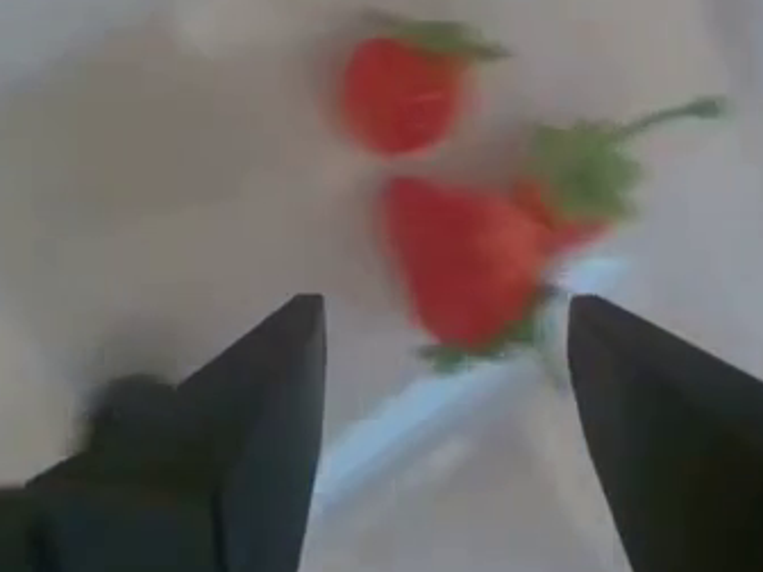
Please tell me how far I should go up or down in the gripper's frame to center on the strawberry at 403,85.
2.8 centimetres up.

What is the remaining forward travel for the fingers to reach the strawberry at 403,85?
4.7 centimetres.

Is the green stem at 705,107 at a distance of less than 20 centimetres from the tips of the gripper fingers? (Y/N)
Y.

